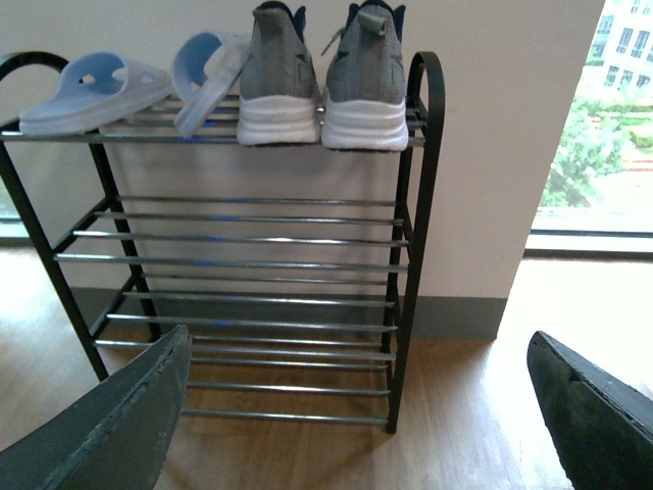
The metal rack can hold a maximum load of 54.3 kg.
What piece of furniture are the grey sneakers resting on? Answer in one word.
Rack
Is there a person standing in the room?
No, nobody is standing in the room.
The spot at (476, 345) is how far from the camera? No need to be exact.
0.85 m
Checking: how far is the spot at (202, 90) from my camera right now? No need to be exact.
0.40 m
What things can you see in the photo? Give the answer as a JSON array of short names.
["shoe rack", "pair of sneakers", "pair of slippers", "wall", "wooden floor", "window", "gripper fingers"]
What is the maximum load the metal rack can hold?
The metal rack can hold a maximum load of 54.3 kg.
